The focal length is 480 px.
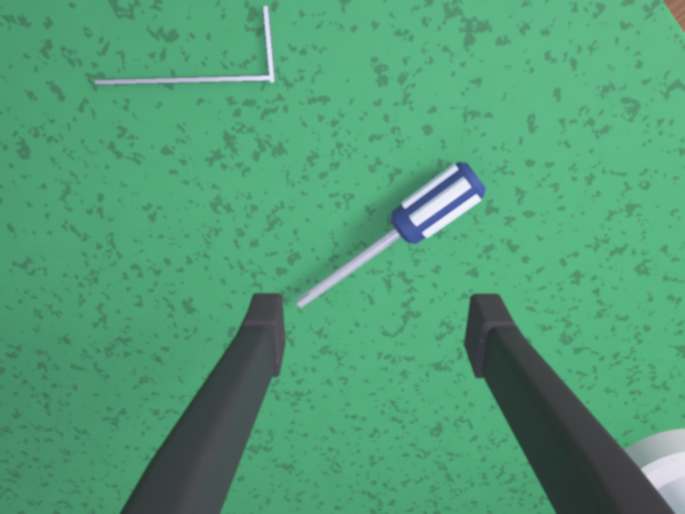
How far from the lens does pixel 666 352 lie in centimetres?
28.9

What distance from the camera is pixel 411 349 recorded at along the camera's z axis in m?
0.294

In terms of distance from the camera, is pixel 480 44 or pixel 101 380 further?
pixel 101 380

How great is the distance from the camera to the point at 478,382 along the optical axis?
30.4 centimetres

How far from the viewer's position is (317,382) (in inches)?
12.13

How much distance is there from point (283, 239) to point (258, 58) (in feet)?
0.302

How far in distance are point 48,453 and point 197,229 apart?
22.3 centimetres

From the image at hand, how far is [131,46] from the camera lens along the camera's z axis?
0.220 metres

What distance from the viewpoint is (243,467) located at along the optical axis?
34.7cm

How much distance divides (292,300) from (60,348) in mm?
154

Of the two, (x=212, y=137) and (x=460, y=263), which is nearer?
(x=212, y=137)

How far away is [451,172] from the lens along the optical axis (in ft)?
0.743

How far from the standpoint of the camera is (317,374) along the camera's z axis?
0.305 metres

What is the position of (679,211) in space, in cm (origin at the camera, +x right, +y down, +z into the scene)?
(17.4, -2.4, 24.8)

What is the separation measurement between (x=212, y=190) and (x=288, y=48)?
81 millimetres

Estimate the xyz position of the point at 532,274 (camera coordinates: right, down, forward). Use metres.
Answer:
(0.106, 0.010, 0.267)
